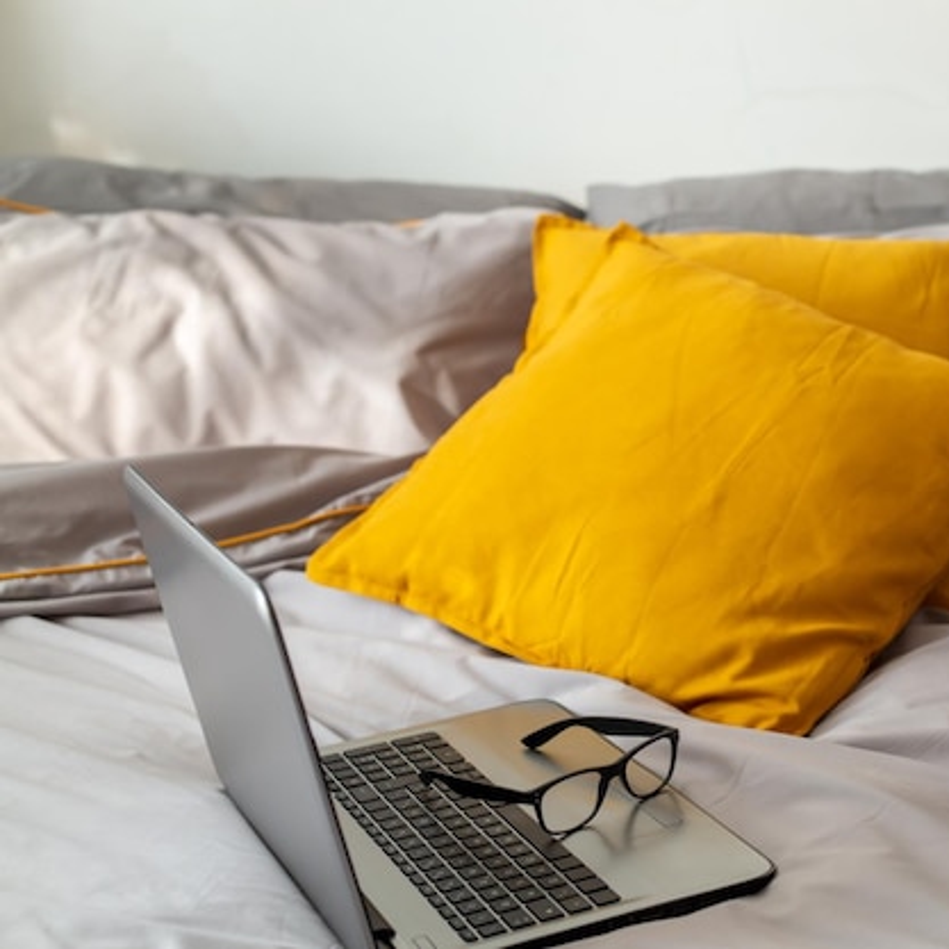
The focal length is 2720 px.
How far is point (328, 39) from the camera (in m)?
3.234
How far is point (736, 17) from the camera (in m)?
3.126
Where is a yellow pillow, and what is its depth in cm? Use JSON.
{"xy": [697, 497], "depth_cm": 226.9}
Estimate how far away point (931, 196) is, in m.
2.864
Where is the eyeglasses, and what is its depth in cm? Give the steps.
Position in the image: (586, 781)
Endpoints: (426, 784), (677, 752)
Apparent size = √((677 − 426)² + (784 − 752)²) = 253 px
Actual size ≈ 18.1 cm
Distance from the camera = focal length × actual size ÷ apparent size = 2720 × 18.1 ÷ 253 = 194.6 cm
